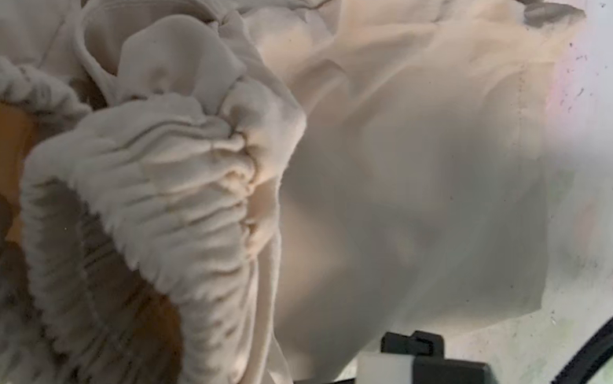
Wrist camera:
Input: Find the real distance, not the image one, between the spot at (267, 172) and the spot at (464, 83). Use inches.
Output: 14.4
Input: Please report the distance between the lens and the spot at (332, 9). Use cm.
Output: 33.2
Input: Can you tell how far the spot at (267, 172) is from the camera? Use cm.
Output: 9.0
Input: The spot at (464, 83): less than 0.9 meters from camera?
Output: yes
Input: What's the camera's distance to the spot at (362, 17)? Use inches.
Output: 13.7
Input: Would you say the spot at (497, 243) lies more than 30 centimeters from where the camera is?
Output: yes
